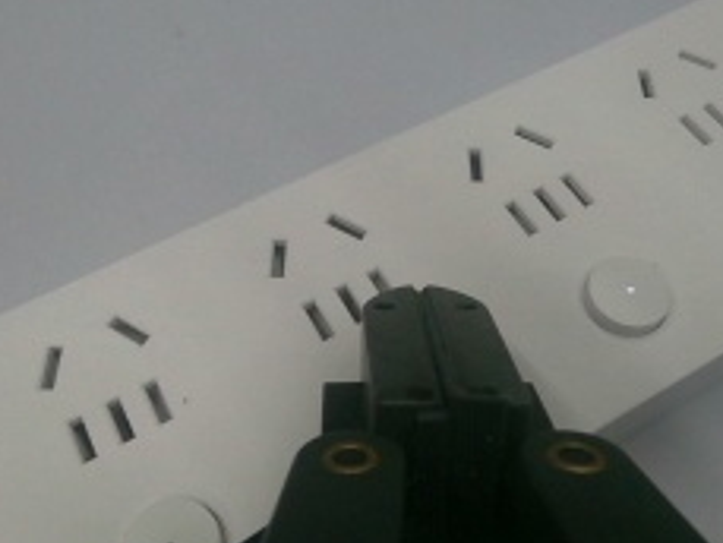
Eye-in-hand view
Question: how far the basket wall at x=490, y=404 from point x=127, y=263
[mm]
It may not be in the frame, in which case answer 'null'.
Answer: null

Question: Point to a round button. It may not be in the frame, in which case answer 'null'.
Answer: x=629, y=295

